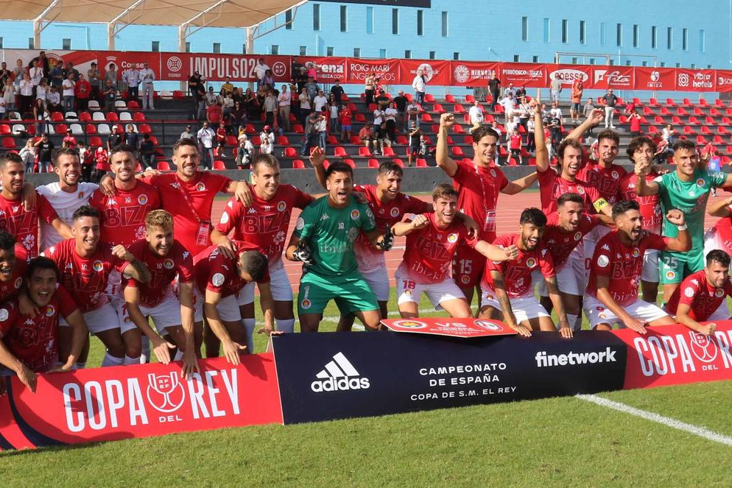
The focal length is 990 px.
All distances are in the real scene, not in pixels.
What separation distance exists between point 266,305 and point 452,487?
2.69 meters

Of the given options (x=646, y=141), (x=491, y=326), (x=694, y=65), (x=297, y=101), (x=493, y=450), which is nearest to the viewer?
(x=493, y=450)

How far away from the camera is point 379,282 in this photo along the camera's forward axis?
8054 mm

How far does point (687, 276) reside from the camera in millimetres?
8731

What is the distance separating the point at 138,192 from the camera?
752cm

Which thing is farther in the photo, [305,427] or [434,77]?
[434,77]

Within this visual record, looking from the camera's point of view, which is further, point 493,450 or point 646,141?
point 646,141

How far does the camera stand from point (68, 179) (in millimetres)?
7262

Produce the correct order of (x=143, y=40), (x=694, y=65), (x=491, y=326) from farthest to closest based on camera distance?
(x=694, y=65) > (x=143, y=40) > (x=491, y=326)

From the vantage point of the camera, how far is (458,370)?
703 cm

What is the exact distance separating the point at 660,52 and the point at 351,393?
6158 cm

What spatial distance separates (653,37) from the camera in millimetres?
63519

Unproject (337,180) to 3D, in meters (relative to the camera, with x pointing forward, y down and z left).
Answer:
(7.32, -0.47, 0.21)

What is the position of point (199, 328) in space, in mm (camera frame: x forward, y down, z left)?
(7504, 645, 1275)

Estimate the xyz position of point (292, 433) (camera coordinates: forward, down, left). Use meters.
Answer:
(6.38, 1.21, 0.47)

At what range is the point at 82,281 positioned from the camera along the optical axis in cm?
672

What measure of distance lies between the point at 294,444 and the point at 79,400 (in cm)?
136

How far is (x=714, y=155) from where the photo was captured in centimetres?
3574

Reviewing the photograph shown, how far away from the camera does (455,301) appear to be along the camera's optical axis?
7923mm

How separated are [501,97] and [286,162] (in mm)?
9527

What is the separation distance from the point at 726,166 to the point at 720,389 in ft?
97.9

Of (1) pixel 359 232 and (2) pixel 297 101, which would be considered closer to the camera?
(1) pixel 359 232

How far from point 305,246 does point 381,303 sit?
80 centimetres
